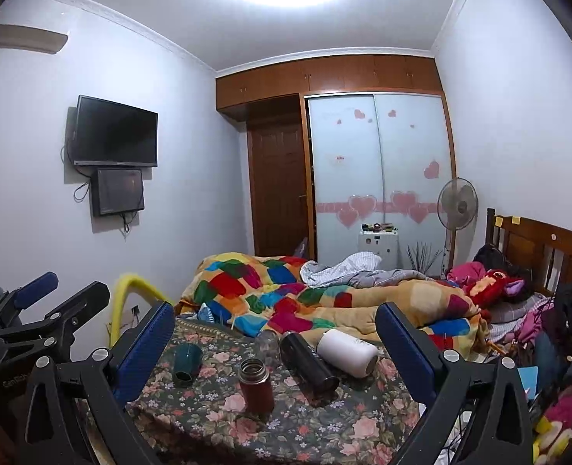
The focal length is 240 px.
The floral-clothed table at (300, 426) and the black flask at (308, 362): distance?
5.9 in
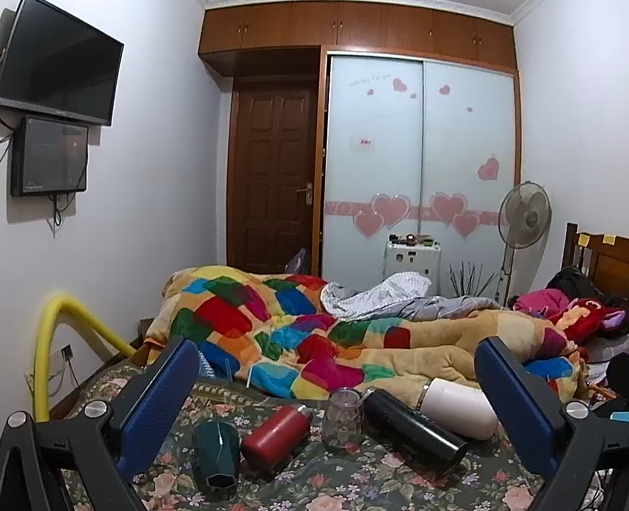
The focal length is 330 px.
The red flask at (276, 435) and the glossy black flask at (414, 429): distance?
8.1 in
